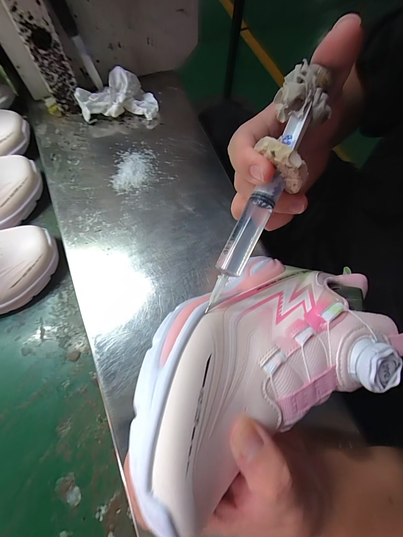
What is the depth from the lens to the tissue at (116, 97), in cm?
37.4
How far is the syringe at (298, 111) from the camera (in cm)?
14.9
